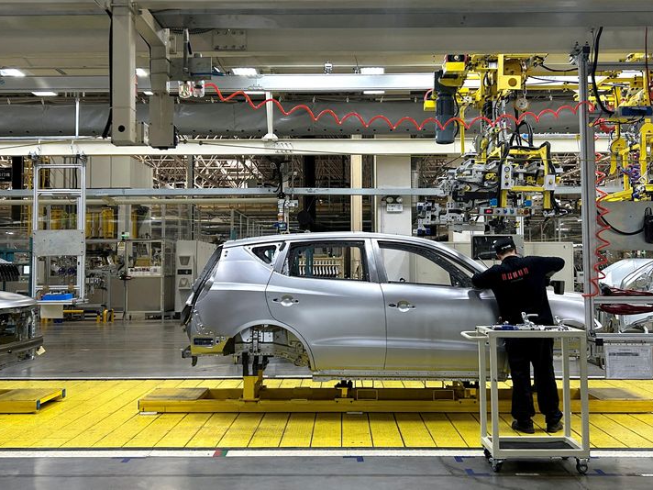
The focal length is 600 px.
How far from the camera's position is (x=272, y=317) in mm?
5189

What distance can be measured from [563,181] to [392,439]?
17151 millimetres

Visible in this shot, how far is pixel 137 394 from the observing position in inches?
249

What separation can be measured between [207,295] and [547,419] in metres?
2.97

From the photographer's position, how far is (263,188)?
1272cm

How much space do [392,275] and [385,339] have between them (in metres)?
7.20

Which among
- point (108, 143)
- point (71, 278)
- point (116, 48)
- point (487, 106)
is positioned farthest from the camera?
point (71, 278)

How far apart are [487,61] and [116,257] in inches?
470

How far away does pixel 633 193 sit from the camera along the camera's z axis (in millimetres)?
8885

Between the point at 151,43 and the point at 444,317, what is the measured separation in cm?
320

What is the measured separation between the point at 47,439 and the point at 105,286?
11856 millimetres

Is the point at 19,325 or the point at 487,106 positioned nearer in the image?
the point at 19,325

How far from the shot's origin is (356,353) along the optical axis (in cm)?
509

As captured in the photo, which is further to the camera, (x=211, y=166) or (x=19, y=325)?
(x=211, y=166)

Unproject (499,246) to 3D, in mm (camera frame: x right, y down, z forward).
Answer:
(1392, 11, 4820)

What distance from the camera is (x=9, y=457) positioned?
4.19 meters

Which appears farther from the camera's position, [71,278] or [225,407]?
[71,278]

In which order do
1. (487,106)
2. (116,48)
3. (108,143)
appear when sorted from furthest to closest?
(108,143) → (487,106) → (116,48)

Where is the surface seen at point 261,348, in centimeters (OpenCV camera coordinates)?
(-57, 92, 532)

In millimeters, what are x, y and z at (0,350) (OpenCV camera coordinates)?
(-2905, 944, 5349)

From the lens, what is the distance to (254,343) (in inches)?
209

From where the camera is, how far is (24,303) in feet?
19.2

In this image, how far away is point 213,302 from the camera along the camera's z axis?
5.25 meters
